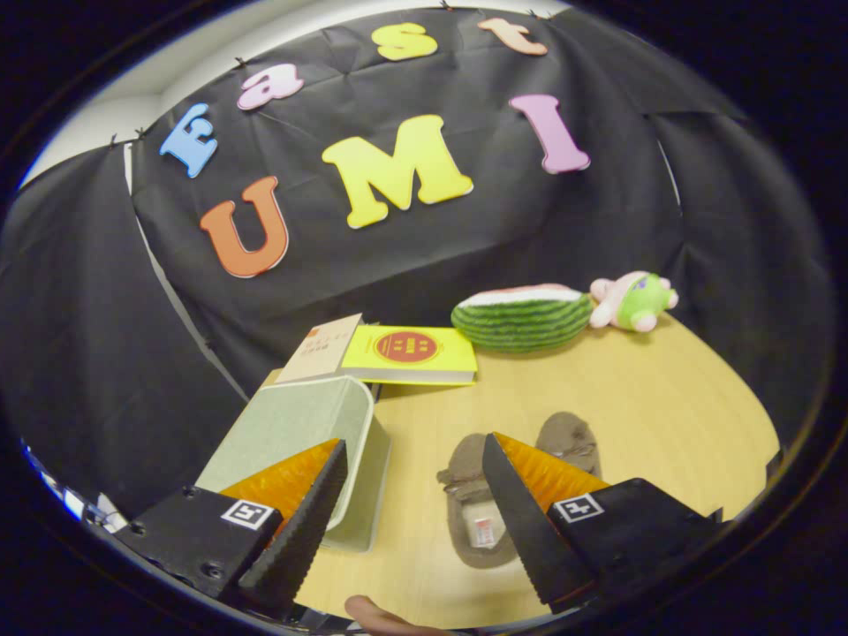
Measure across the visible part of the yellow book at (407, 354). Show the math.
True size: about 26.9 cm
Endpoints: (346, 353), (475, 357)
Size in the image = sqrt((475 - 346)^2 + (357 - 353)^2) = 129 px
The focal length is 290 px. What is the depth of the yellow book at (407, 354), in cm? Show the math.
Depth = focal length * true size / size in the image = 290 * 26.9 / 129 = 60.5 cm
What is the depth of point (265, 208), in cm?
77.0
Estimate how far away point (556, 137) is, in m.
0.580
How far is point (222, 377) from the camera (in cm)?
97.6
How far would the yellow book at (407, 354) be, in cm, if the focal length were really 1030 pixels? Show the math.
Depth = focal length * true size / size in the image = 1030 * 26.9 / 129 = 214.8 cm
